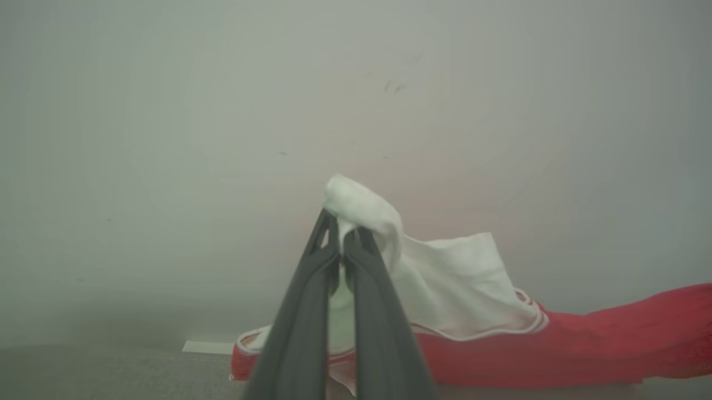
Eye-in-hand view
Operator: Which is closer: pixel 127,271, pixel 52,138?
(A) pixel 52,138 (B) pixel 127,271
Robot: (A)
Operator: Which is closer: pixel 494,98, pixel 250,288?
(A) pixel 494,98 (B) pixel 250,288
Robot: (A)
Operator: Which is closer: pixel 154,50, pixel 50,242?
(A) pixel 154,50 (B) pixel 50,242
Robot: (A)
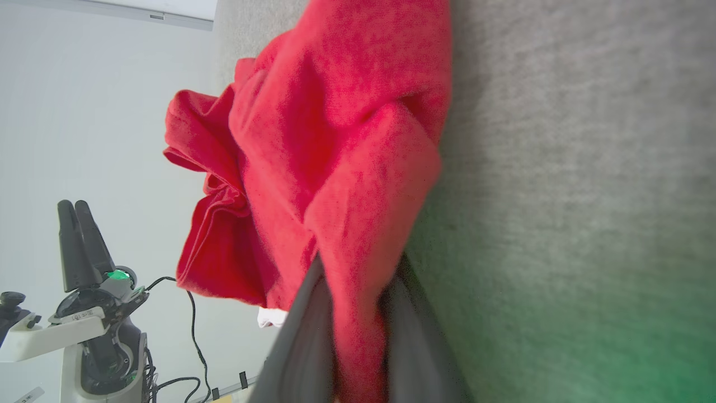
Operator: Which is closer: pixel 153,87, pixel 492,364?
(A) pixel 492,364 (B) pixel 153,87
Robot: (A)
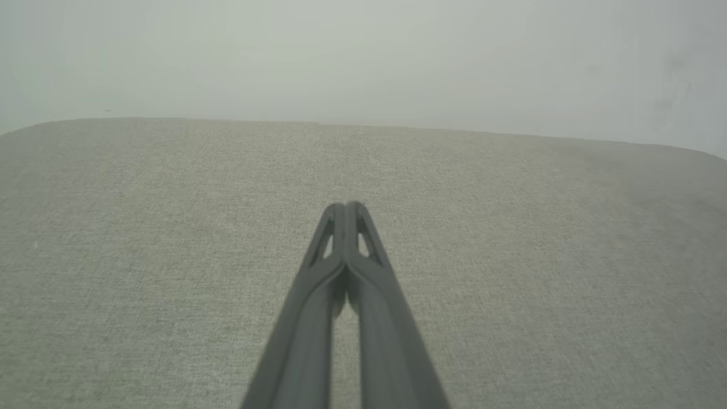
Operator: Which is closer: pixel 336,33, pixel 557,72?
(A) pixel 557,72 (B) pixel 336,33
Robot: (B)
